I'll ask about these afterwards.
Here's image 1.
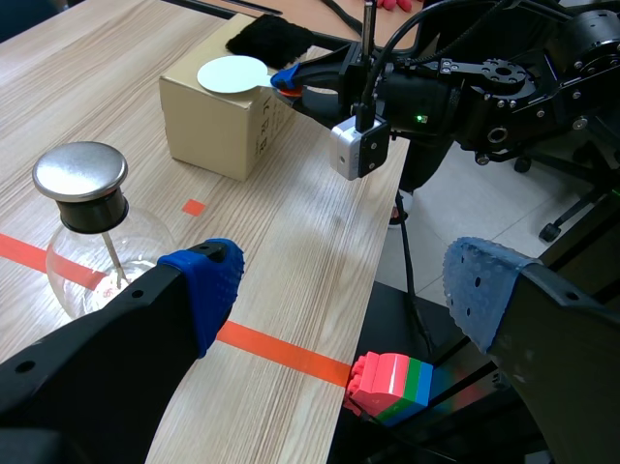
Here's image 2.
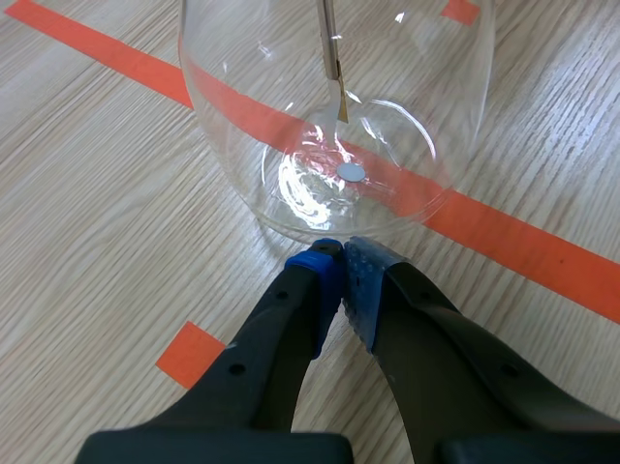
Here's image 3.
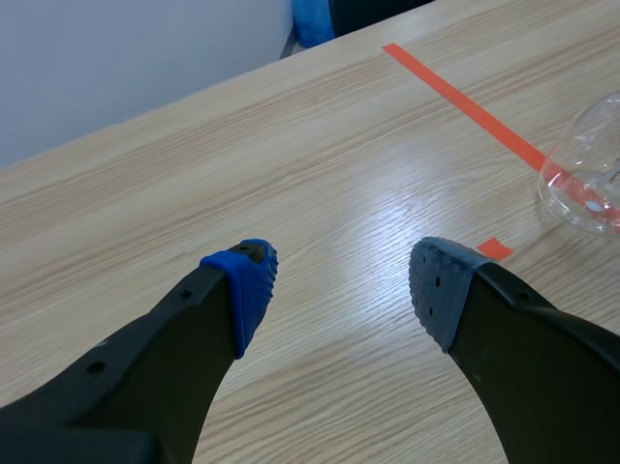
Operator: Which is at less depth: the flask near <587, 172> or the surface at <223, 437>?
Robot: surface at <223, 437>
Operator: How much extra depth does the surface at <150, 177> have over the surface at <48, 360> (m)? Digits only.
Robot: 0.113
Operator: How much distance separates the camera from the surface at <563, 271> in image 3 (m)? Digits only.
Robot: 0.290
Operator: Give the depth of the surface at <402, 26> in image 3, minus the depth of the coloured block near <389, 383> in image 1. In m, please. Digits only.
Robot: 0.247
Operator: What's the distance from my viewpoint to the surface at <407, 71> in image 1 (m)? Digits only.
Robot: 0.317
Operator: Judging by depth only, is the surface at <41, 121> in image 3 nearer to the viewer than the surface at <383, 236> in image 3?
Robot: No
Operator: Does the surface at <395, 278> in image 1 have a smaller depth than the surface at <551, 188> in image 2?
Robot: No
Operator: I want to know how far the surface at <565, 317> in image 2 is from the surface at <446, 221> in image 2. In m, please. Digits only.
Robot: 0.051
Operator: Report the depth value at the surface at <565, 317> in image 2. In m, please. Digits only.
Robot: 0.123
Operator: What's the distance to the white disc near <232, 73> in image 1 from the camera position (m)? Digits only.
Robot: 0.392
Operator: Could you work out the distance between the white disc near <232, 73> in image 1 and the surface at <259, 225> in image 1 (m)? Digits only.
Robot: 0.161
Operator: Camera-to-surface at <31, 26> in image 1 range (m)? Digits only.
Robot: 0.580
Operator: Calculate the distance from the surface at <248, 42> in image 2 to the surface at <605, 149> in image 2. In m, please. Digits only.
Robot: 0.183
